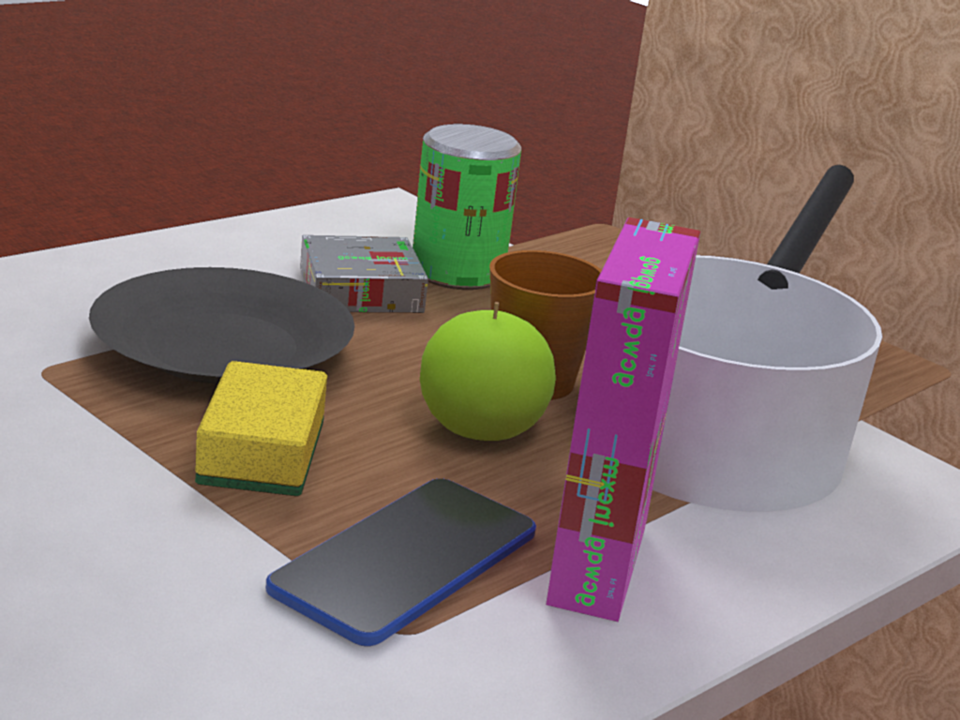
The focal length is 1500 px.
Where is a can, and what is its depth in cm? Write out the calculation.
Pixel: (464, 203)
Endpoints: (457, 289), (474, 126)
Span in pixels = √((474 - 457)² + (289 - 126)²) = 164 px
Actual span ≈ 12.5 cm
Distance from the camera = focal length × actual span / span in pixels = 1500 × 12.5 / 164 = 114.3 cm
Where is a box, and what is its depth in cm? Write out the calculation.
Pixel: (366, 272)
Endpoints: (302, 272), (425, 275)
Span in pixels = √((425 - 302)² + (275 - 272)²) = 123 px
Actual span ≈ 9.3 cm
Distance from the camera = focal length × actual span / span in pixels = 1500 × 9.3 / 123 = 113.4 cm
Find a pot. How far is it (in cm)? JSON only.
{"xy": [766, 411], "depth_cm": 85.3}
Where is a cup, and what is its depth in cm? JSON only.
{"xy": [547, 309], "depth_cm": 94.5}
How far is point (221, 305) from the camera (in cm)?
104.7
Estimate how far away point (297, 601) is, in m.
0.739
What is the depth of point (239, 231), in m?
1.198
